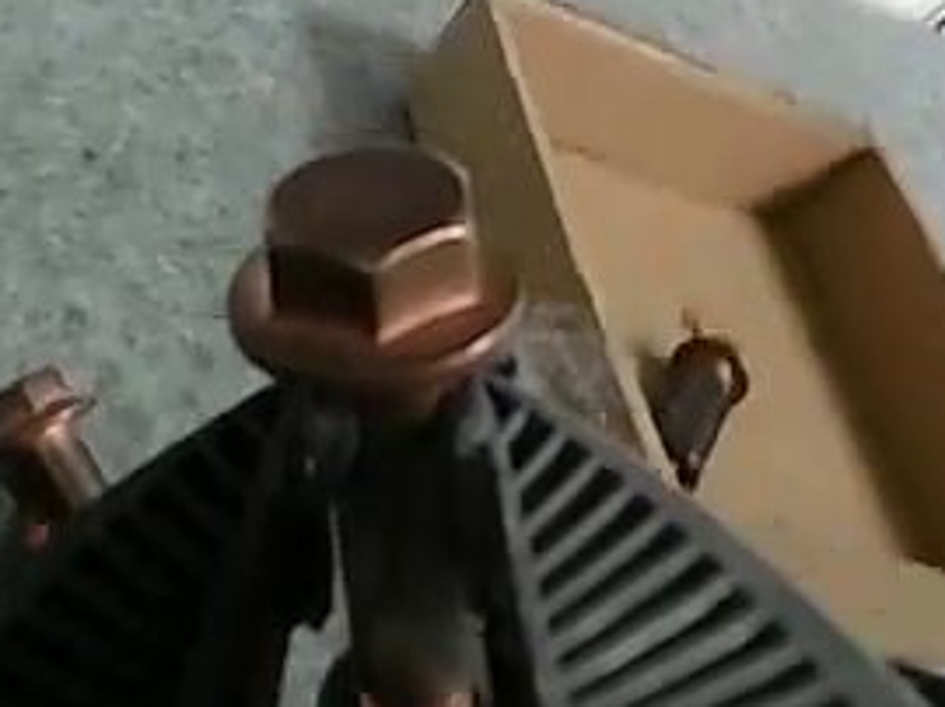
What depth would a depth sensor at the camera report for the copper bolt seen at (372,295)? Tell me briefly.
I'd say 10.8cm.
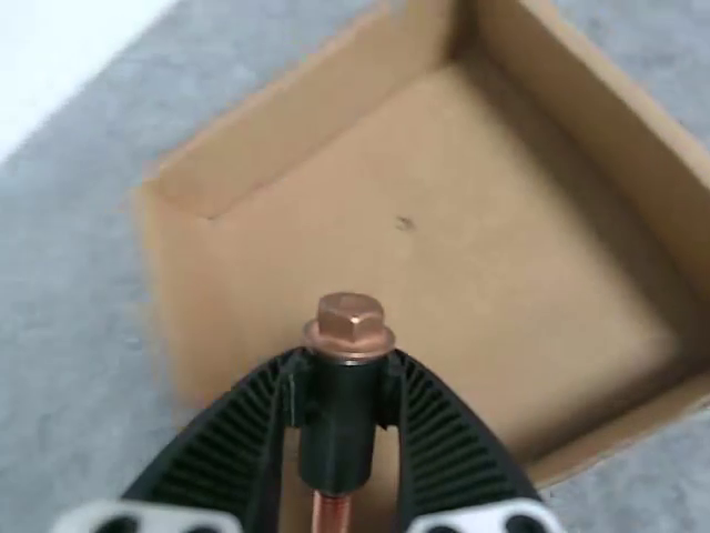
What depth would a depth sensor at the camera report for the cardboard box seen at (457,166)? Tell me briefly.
I'd say 19.8cm.
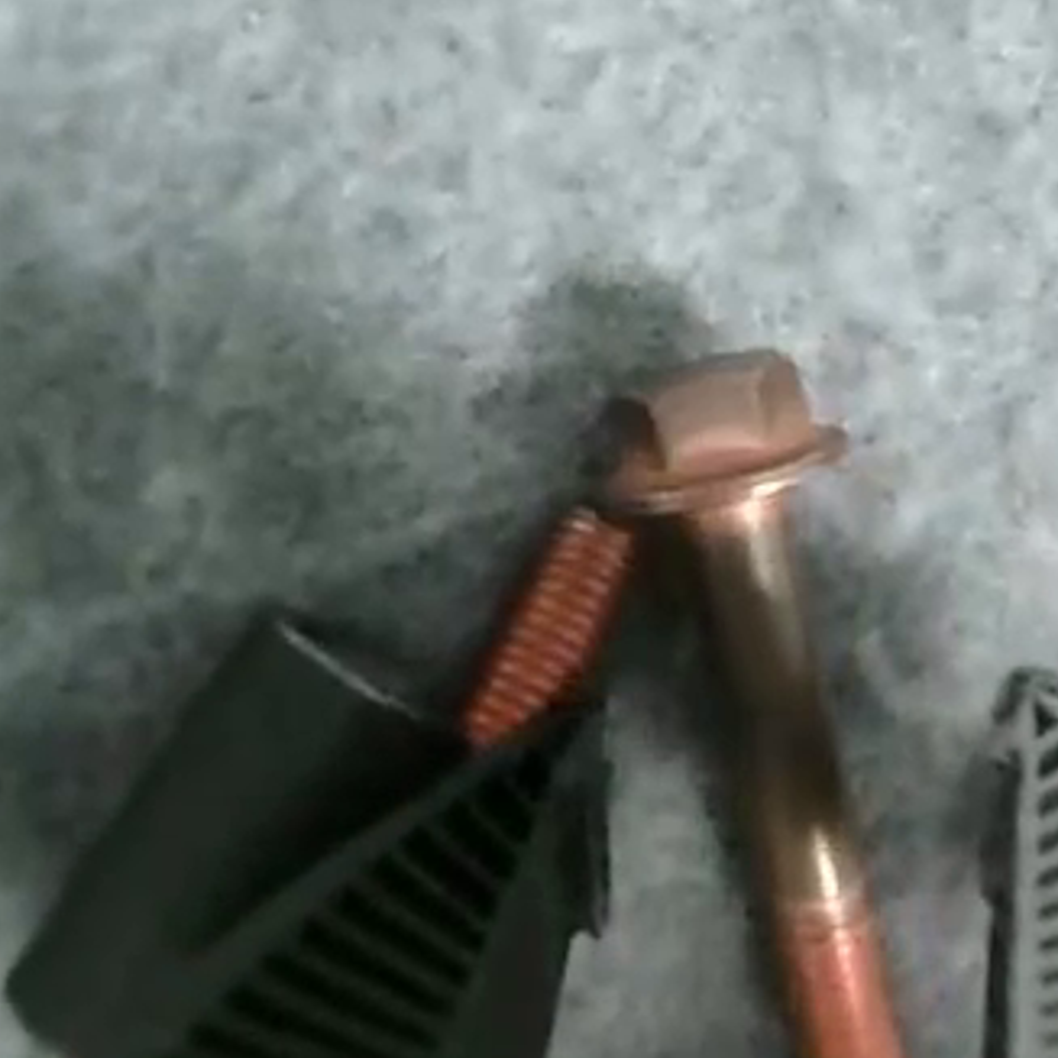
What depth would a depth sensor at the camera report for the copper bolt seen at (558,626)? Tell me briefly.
I'd say 11.7cm.
